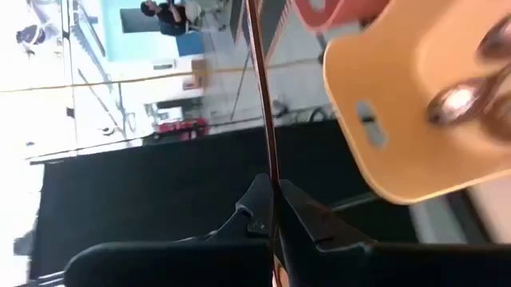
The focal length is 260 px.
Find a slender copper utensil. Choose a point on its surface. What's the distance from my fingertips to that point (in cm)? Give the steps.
Where the fingertips would meet: pixel (281, 191), depth: about 11.0 cm
Slender copper utensil: pixel (460, 102), depth: about 25.4 cm
Ahead = object depth - fingertip depth = 25.4 - 11.0 = 14.4 cm
Right of the fingertips: about 19.1 cm
Down from the fingertips: about -6.2 cm
Straight-line distance = sqrt(ahead^2 + right^2 + down^2) = sqrt(14.4^2 + 19.1^2 + (-6.2)^2) = 24.7 cm
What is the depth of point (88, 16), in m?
3.406
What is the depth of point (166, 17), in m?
3.267
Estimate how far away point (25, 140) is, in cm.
287.2
